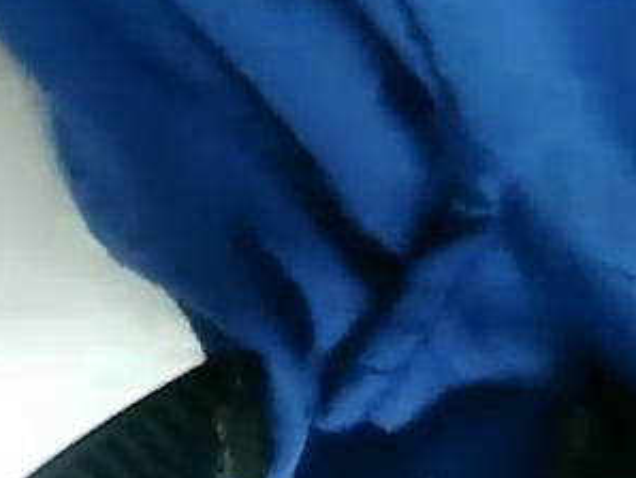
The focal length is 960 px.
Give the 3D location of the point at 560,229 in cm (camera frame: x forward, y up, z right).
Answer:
(12.0, 0.1, 3.0)

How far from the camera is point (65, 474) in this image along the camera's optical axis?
0.104 m

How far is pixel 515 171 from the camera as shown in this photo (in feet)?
0.388

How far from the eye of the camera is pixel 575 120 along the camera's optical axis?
116 mm

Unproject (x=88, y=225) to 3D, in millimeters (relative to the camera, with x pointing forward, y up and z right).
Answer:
(127, 2, -30)

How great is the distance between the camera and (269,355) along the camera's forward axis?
12.8 centimetres

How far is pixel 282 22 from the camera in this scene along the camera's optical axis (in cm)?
11.6

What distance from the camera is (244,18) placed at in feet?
0.380

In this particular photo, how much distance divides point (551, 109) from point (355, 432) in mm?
50

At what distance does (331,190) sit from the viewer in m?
0.123

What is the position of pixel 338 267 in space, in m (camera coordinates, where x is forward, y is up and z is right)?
(0.126, -0.004, 0.003)

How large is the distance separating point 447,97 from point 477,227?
1.7 cm

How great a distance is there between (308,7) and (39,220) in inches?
1.81

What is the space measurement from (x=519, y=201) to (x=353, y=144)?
2.2cm

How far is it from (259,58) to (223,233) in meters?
0.023

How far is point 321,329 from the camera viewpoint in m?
0.128

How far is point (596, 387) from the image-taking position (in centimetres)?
12.5
